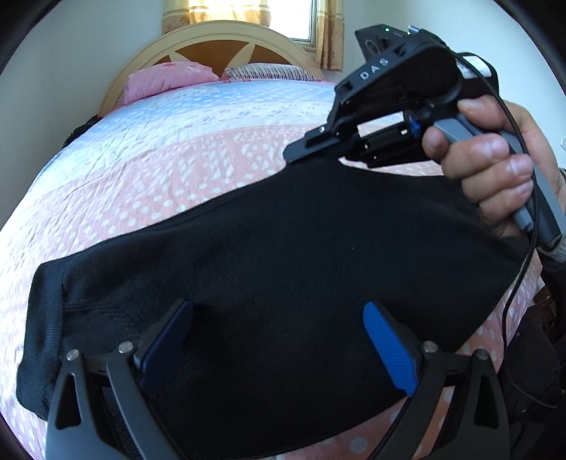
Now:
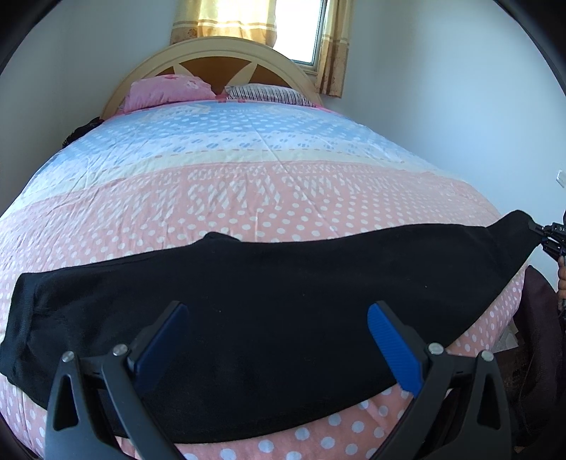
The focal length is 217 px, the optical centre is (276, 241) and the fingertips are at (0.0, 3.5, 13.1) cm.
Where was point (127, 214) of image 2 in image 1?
[174, 178]
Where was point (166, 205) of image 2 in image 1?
[222, 164]
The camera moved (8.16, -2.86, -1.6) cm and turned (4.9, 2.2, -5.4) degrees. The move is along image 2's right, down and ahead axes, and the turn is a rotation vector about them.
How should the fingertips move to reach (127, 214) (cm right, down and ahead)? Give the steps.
In image 1: (174, 178)
Lens distortion: too large to triangulate
Depth ≈ 23.9 cm
Right of the camera ≈ -20.0 cm
Down from the camera ≈ -3.7 cm
Offset = (right, down, depth) − fingertips = (-20.0, -3.7, 23.9) − (0.0, 3.5, 13.1) = (-20.0, -7.2, 10.8) cm
Between the fingers? no
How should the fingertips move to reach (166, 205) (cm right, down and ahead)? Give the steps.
In image 1: (222, 164)
Lens distortion: too large to triangulate
Depth ≈ 26.2 cm
Right of the camera ≈ -14.8 cm
Down from the camera ≈ -4.9 cm
Offset = (right, down, depth) − fingertips = (-14.8, -4.9, 26.2) − (0.0, 3.5, 13.1) = (-14.8, -8.4, 13.1) cm
Between the fingers? no
